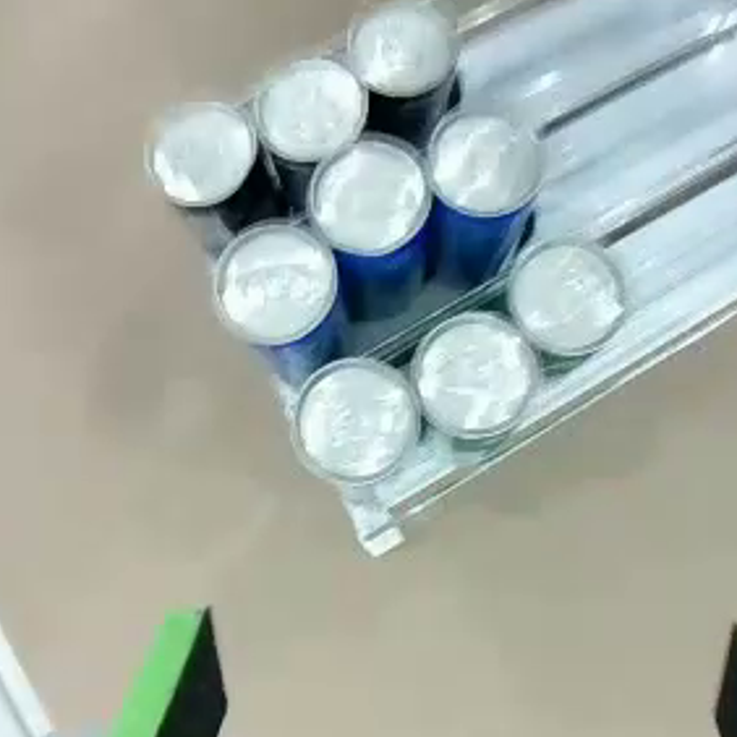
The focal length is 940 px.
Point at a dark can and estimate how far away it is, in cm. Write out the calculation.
Pixel: (367, 202)
Opposite edges: (329, 244), (429, 205)
Size in pixels = √((429 − 329)² + (244 − 205)²) = 107 px
True size ≈ 4.5 cm
Depth = focal length × true size / size in pixels = 940 × 4.5 / 107 = 39.5 cm
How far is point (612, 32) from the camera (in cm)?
55.5
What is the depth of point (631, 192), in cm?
54.2
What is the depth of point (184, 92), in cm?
54.5
